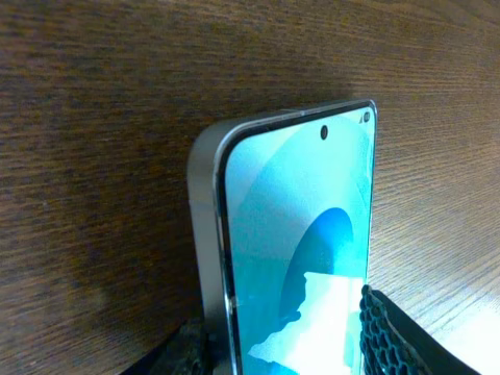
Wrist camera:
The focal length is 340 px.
Q1. The distance from the gripper fingertips to the phone @ (280, 170) is what?
a) 44 mm b) 25 mm c) 14 mm
A1. a

